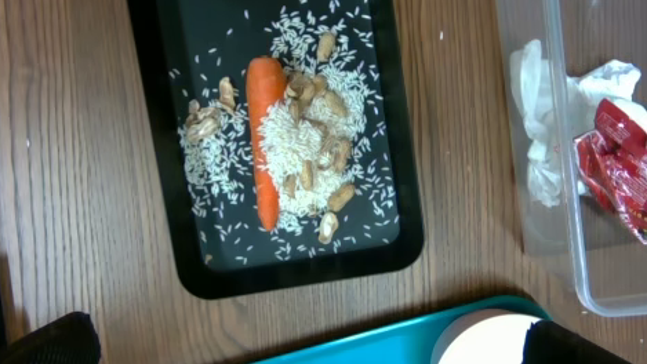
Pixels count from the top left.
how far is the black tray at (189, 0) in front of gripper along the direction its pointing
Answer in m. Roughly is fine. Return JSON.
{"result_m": 0.31}
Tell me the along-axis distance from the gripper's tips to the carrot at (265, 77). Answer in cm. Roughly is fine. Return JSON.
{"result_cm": 26}
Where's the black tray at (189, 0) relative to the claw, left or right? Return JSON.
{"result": "left"}
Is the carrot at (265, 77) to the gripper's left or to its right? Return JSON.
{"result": "left"}
